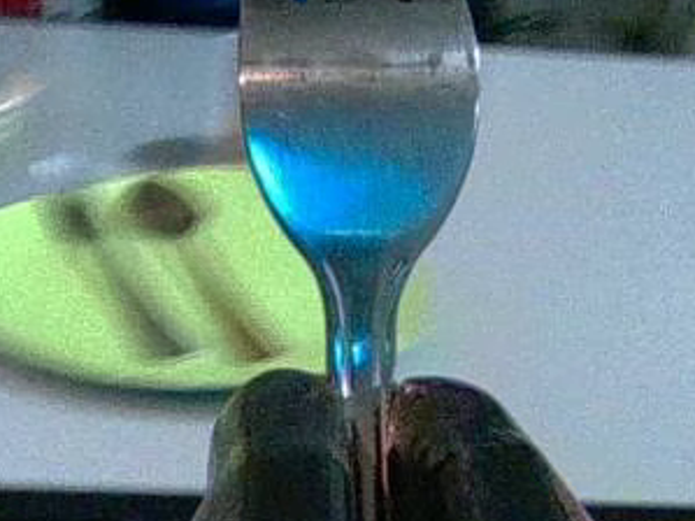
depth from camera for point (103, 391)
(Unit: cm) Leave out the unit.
34.2
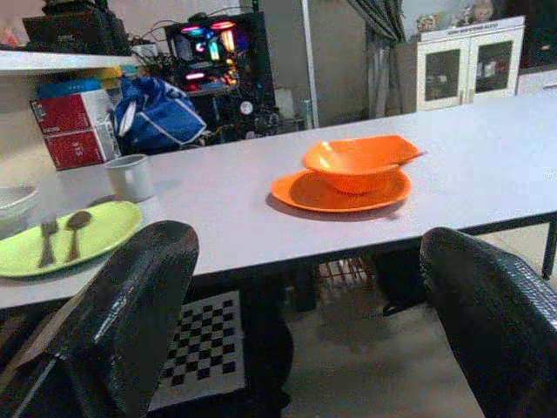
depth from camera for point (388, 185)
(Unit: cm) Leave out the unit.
54.0
